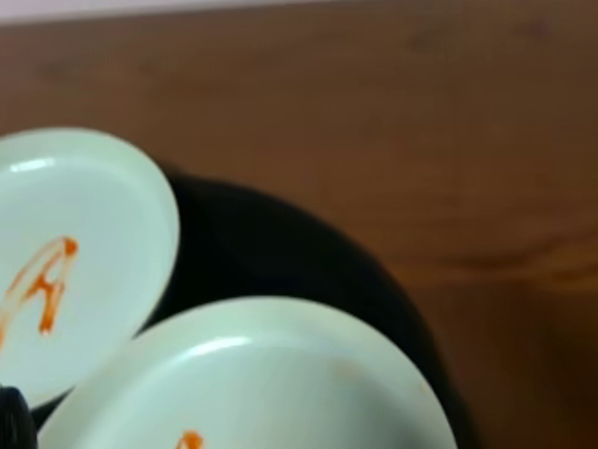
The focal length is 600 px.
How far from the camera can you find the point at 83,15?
60.8cm

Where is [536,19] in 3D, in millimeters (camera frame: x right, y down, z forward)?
(201, -174, 497)

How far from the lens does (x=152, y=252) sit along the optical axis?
1.104ft

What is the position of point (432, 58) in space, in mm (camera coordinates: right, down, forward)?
(108, -134, 476)

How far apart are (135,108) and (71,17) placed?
206mm

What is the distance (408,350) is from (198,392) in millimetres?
99

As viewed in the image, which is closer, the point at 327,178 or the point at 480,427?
the point at 480,427

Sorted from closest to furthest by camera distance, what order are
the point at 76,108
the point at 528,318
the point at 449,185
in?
the point at 528,318 < the point at 449,185 < the point at 76,108

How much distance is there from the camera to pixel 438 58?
0.47 metres

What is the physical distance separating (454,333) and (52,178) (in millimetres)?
260

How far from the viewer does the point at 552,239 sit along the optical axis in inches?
13.06

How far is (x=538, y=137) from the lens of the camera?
39.3cm

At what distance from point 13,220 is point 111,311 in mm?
98

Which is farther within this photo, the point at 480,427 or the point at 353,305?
the point at 353,305

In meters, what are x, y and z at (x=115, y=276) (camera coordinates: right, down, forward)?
(-0.101, 0.028, 0.332)

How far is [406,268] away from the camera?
0.33 metres

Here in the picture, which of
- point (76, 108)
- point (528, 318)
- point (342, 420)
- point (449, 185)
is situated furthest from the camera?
point (76, 108)

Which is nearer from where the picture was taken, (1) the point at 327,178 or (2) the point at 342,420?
(2) the point at 342,420

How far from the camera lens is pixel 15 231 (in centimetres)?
35.8

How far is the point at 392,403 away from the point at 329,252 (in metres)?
0.10

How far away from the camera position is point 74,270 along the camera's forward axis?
1.108 ft

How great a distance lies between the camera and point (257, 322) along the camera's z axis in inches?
11.40

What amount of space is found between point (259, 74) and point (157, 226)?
0.20m
